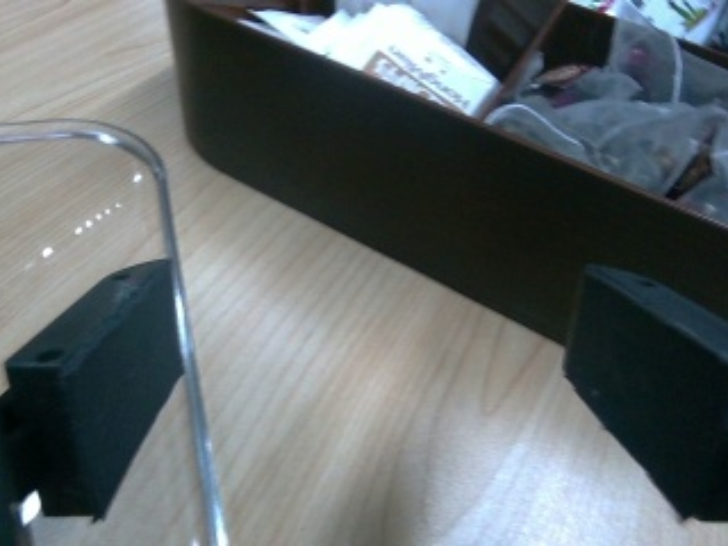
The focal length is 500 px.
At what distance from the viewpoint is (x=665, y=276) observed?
0.132 m

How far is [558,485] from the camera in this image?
13.9cm

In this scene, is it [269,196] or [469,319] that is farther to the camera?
[269,196]

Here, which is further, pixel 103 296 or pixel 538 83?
pixel 538 83

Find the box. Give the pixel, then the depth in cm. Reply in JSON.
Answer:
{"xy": [437, 192], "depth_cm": 14.9}

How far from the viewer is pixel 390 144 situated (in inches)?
5.75

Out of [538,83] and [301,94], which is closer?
[301,94]

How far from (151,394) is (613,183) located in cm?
11.2

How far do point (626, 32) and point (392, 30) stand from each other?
9.3 centimetres

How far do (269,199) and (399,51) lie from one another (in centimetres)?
7.8

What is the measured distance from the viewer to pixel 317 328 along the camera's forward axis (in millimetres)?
157

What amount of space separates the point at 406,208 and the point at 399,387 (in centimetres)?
5.6

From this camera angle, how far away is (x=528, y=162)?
0.423 ft

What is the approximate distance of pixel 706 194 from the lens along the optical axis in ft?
0.508

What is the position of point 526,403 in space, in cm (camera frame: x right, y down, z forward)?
(4.9, 4.0, 15.3)

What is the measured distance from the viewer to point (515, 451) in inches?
5.62

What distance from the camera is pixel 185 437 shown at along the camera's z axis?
129 millimetres

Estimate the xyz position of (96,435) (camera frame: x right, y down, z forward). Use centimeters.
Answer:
(-3.6, 2.2, 6.4)
